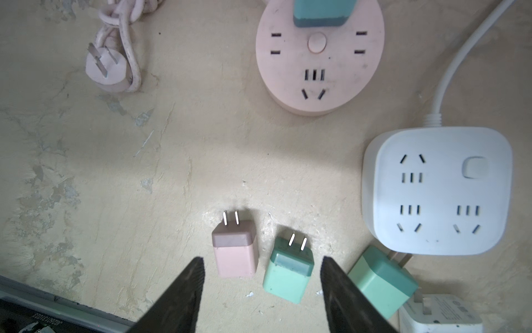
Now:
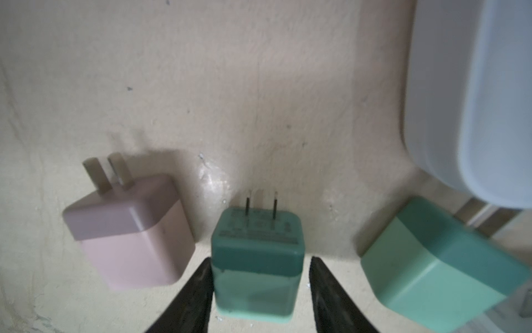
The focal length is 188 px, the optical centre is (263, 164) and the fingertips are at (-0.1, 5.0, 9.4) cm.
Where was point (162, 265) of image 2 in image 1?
[250, 264]
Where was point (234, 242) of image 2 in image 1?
[283, 253]
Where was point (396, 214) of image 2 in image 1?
[362, 253]
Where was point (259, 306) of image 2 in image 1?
[286, 289]
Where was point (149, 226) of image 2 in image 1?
[250, 244]
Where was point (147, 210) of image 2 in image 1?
[250, 236]
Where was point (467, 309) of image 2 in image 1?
[393, 303]
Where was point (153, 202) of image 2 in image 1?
[251, 233]
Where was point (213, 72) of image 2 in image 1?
[281, 180]
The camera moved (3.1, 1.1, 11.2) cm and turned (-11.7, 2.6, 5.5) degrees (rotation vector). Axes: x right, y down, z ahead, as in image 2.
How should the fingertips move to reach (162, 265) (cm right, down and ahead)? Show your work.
Same point in image 1: (250, 264)
Lens distortion: small
With the camera's turn undone = (250, 264) rotated by (11.7, -2.6, -5.5) degrees = (250, 220)
Parallax in x = 250 − 162 = 88 px
Pixels from centre = 250 − 263 = -13 px
Depth = (focal length × move right − pixels from centre × move ahead) ÷ parallax = (188 × 3.1 − (-13) × 11.2) ÷ 88 = (582.8 − (-145.6)) ÷ 88 = 728.4 ÷ 88 = 8.3 cm
Right of the camera ≈ -4.5 cm
Down from the camera ≈ 4.2 cm
From the fingertips = (right, down, depth) − fingertips = (-4.5, 4.2, 8.3) − (-0.1, 5.0, 9.4) = (-4.4, -0.8, -1.1) cm
Would closing now pinch that exact spot? maybe
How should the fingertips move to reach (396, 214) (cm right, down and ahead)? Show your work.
Same point in image 1: (362, 253)
Lens distortion: small
With the camera's turn undone = (362, 253) rotated by (11.7, -2.6, -5.5) degrees = (351, 200)
Parallax in x = 351 − 396 = -45 px
Pixels from centre = 351 − 263 = 88 px
Depth = (focal length × move right − pixels from centre × move ahead) ÷ parallax = (188 × 3.1 − 88 × 11.2) ÷ (-45) = (582.8 − 985.6) ÷ (-45) = -402.8 ÷ (-45) = 9.0 cm
Right of the camera ≈ 6.4 cm
Down from the camera ≈ 2.2 cm
From the fingertips = (right, down, depth) − fingertips = (6.4, 2.2, 9.0) − (-0.1, 5.0, 9.4) = (6.5, -2.8, -0.4) cm
Would closing now pinch that exact spot? no
